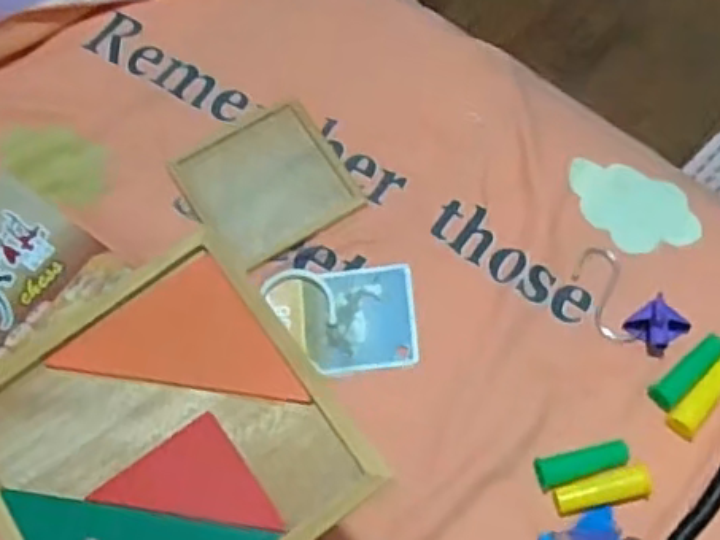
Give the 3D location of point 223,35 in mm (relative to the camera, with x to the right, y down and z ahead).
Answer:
(-103, -177, 670)

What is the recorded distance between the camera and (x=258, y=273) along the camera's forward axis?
0.606m

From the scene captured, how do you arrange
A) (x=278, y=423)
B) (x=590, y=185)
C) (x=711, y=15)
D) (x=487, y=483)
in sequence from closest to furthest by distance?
(x=278, y=423), (x=487, y=483), (x=590, y=185), (x=711, y=15)

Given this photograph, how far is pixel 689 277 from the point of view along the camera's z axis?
0.588 metres

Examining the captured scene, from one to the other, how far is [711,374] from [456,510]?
18.4cm

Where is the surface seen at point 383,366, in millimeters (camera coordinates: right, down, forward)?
(16, 63, 579)

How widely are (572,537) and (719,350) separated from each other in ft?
0.502

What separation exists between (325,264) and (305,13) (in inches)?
7.84

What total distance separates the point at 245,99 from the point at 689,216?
32.9cm

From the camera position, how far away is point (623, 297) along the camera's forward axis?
584 millimetres

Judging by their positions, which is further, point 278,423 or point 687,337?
point 687,337

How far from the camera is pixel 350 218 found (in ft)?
2.049

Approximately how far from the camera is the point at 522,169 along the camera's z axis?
619 mm

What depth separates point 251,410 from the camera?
37.6 centimetres

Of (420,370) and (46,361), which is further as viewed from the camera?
(420,370)

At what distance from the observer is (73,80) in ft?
2.223

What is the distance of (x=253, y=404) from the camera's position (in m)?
0.378

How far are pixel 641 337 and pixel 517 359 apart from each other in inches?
3.25

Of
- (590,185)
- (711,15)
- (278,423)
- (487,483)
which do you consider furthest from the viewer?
(711,15)

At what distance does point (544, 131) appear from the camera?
2.078 feet

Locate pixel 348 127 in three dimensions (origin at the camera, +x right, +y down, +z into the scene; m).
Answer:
(-0.008, -0.104, 0.648)

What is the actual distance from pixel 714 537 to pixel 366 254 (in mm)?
283
